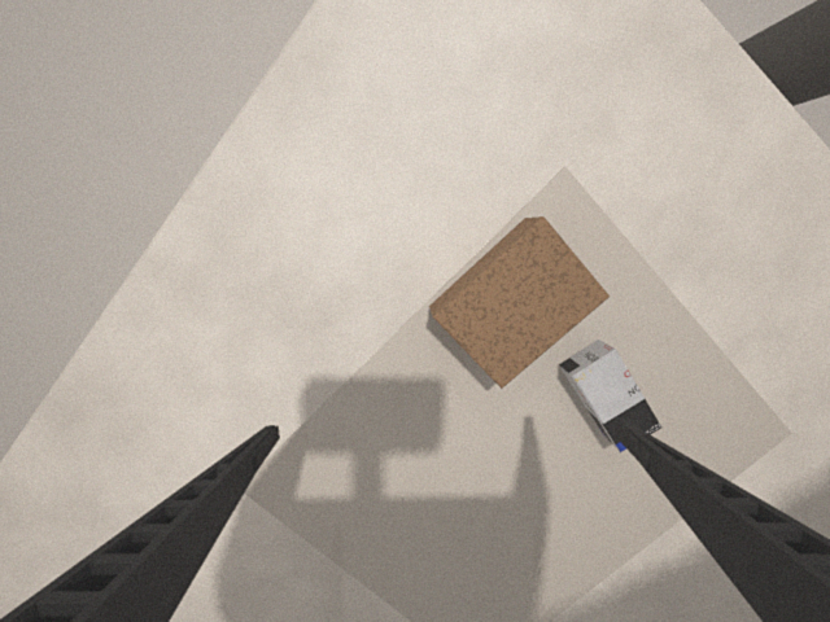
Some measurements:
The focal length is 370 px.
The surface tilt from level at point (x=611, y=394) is 0 deg.
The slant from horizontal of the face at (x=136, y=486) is 0 deg.
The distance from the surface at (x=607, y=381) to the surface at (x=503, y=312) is 0.07 m.
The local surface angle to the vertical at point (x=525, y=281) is 90 deg.
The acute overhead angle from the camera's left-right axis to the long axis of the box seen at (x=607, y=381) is 55 deg.
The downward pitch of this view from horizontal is 78 deg.
